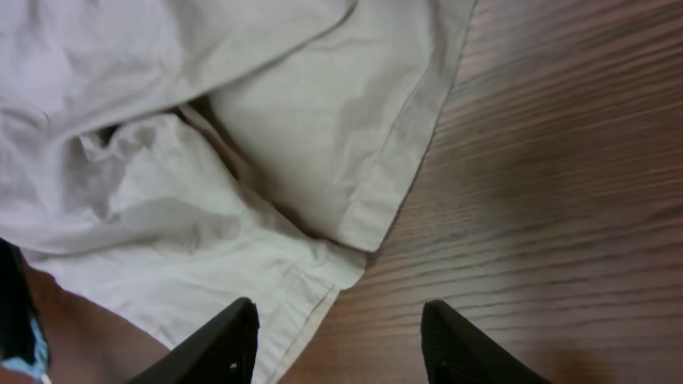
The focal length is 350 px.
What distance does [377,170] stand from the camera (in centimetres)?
22.8

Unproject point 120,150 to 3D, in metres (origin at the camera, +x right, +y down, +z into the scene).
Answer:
(-0.180, -0.033, 0.283)

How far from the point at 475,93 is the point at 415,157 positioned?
5.0 cm

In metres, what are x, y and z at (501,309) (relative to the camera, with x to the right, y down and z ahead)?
(0.107, 0.078, 0.226)

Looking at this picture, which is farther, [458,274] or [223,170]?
[223,170]

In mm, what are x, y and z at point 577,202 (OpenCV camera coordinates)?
(131, 6, 188)

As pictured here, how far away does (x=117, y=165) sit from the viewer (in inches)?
11.43

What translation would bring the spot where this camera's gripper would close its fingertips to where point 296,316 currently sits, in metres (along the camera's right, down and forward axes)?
(-0.037, 0.075, 0.206)

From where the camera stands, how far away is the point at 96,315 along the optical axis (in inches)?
17.46

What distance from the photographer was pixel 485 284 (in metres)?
0.225

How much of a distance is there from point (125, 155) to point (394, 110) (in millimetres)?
222

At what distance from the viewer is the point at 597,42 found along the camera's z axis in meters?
0.164

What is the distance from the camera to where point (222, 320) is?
7.7cm

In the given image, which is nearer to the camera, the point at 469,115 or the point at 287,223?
the point at 469,115

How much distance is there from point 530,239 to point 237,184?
0.204 metres

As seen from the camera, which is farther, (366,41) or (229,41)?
(229,41)

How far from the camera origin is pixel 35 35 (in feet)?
0.861

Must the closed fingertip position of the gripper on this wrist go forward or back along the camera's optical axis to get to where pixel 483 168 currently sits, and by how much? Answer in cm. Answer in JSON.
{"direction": "forward", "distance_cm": 10.7}

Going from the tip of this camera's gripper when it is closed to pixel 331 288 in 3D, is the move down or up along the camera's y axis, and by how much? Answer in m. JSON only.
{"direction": "down", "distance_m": 0.043}

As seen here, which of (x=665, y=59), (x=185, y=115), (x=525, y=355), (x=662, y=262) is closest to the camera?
(x=665, y=59)

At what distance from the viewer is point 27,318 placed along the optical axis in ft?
1.664

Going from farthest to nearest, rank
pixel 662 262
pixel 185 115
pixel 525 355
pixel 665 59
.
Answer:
1. pixel 185 115
2. pixel 525 355
3. pixel 662 262
4. pixel 665 59

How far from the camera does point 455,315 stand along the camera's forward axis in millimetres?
80

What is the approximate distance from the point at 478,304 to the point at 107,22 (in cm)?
32.6

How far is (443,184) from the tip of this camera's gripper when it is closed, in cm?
14.2

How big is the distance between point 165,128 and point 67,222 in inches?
6.45

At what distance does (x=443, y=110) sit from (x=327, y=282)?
156 millimetres
